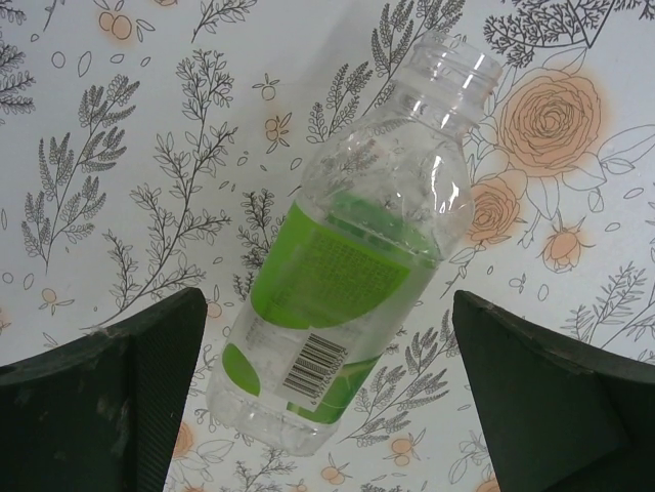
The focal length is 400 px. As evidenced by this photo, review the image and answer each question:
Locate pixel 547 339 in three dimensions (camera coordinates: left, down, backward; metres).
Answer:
(-0.055, 0.023, -0.097)

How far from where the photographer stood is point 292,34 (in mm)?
156

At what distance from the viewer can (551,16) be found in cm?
14.6

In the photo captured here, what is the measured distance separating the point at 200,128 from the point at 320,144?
0.053 m

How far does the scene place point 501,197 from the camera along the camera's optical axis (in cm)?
17.1

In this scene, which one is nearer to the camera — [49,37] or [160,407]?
[160,407]

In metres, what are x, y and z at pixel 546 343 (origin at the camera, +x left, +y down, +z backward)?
(-0.053, 0.023, -0.095)

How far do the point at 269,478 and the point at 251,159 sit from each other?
19.3 centimetres

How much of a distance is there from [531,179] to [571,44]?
0.169 feet

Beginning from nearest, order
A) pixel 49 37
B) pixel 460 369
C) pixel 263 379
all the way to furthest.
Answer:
pixel 263 379 < pixel 49 37 < pixel 460 369

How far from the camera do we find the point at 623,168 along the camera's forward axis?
6.40 inches

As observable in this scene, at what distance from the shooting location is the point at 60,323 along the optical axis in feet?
0.713

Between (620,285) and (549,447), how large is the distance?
13.0cm

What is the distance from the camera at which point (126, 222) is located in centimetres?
19.2

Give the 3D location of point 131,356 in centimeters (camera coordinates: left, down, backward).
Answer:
(4.2, 2.4, -8.7)

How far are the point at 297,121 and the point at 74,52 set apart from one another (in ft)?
0.321

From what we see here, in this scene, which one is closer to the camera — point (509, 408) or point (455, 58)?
point (509, 408)

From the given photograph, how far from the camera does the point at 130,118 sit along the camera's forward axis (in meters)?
0.174

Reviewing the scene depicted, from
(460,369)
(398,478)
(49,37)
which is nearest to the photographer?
(49,37)

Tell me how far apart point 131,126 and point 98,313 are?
0.335 feet

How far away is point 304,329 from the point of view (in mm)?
134

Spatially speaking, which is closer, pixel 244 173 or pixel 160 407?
pixel 160 407

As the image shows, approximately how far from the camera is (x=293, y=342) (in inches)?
5.40
